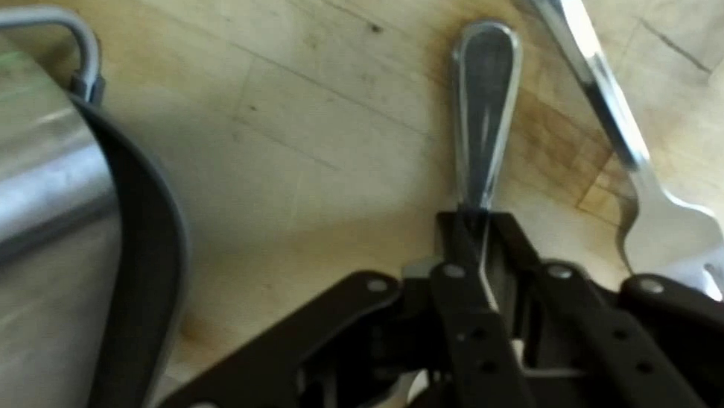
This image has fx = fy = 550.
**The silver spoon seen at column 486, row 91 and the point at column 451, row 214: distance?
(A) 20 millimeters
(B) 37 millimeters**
B

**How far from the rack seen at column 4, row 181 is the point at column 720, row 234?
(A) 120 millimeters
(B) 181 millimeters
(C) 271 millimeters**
B

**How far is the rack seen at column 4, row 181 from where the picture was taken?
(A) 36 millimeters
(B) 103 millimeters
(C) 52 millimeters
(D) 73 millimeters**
B

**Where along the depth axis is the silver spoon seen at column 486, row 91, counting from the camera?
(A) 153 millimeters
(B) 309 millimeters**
A

